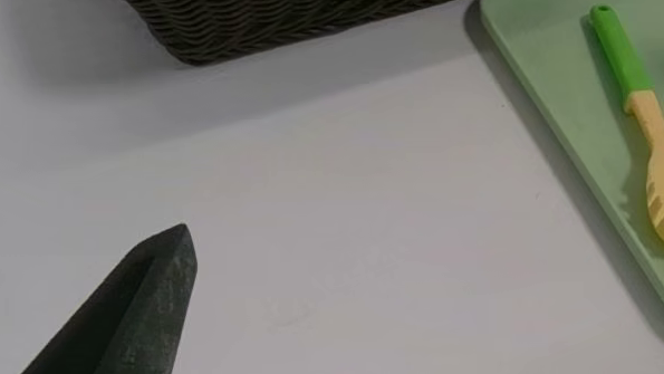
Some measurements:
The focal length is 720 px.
Where along the depth axis is the spot at pixel (x=603, y=343), counting from the camera in cm? Answer: 28.8 centimetres
From the camera, how far is the spot at pixel (x=614, y=24) in cm? Answer: 39.2 centimetres
Distance of the spot at pixel (x=565, y=98) from the lens in cm? Answer: 37.6 centimetres
The spot at pixel (x=221, y=67) — depth in cm? Answer: 42.1 centimetres
